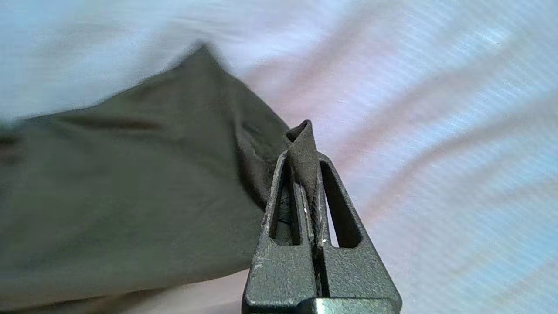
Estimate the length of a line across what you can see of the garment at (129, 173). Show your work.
Real size ≈ 13.3 cm
Edge pixels: (106, 100), (164, 286)
Size in pixels = √((164 − 106)² + (286 − 100)²) = 195 px
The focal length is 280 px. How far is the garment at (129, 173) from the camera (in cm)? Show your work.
Distance from the camera = focal length × real size ÷ size in pixels = 280 × 13.3 ÷ 195 = 19.1 cm
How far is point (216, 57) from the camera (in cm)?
20.4
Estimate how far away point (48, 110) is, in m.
0.19
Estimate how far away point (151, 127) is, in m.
0.19
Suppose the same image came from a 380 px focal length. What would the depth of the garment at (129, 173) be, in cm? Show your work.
Distance from the camera = focal length × real size ÷ size in pixels = 380 × 13.3 ÷ 195 = 25.9 cm
